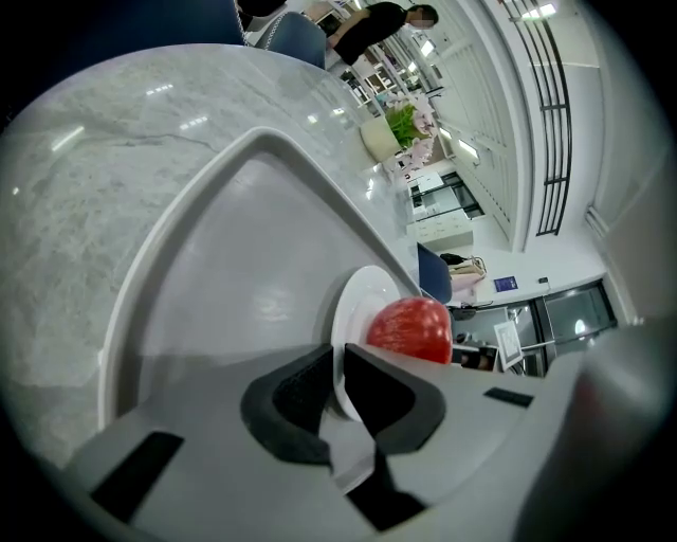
### Which is the closer of the two, the plate at x=360, y=296 or the spot at pixel x=478, y=188?
A: the plate at x=360, y=296
B: the spot at pixel x=478, y=188
A

### Which one is closer up, the spot at pixel x=446, y=278 or the apple at x=412, y=328?
A: the spot at pixel x=446, y=278
B: the apple at x=412, y=328
B

### Which is the more faraway one, the spot at pixel x=485, y=248 or the spot at pixel x=458, y=197?
A: the spot at pixel x=485, y=248
B: the spot at pixel x=458, y=197
B

### Where along the depth axis is the spot at pixel x=194, y=246, counting from the camera?
A: 0.064 metres
B: 0.124 metres
C: 0.242 metres
D: 0.033 metres
A

### Compare the spot at pixel x=353, y=183 with the spot at pixel x=335, y=219: which one is closer to the camera?
A: the spot at pixel x=353, y=183
B: the spot at pixel x=335, y=219
B

